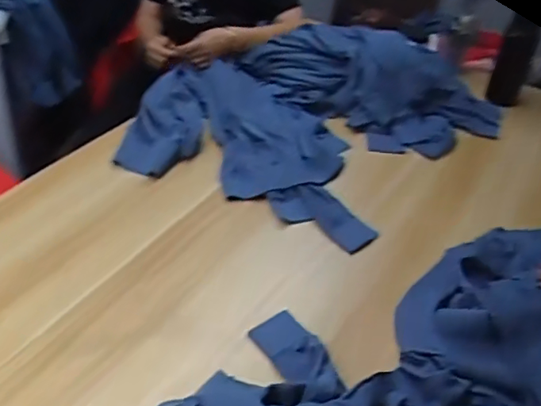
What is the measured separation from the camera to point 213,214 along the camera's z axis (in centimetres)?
100.3

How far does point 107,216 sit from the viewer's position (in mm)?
1019

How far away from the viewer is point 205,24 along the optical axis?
1.571 meters

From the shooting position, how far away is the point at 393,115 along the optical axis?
4.191ft

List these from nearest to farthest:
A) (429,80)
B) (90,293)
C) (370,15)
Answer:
(90,293) → (429,80) → (370,15)

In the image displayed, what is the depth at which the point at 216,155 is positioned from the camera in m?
1.165

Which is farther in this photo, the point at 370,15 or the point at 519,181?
the point at 370,15

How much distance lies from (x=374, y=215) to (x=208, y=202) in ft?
1.160

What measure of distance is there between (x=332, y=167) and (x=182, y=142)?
1.017 feet

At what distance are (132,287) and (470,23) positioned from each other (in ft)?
3.941

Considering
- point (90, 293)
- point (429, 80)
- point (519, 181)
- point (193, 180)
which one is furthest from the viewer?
point (429, 80)

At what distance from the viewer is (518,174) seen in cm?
123.7

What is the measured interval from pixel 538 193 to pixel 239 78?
734 mm

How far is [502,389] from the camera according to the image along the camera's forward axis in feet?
2.380

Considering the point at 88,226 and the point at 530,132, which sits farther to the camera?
the point at 530,132

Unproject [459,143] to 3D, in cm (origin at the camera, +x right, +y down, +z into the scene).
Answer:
(43.9, -13.9, 127.2)

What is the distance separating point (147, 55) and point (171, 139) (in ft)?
1.232

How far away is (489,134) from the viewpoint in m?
1.311

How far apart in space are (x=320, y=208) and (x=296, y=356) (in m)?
0.321

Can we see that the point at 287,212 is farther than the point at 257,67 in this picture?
No

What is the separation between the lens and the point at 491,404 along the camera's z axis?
72.3cm

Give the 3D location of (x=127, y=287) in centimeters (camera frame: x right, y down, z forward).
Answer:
(-23.3, 13.8, 89.3)

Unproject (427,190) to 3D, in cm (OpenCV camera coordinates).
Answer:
(34.2, -2.7, 119.6)
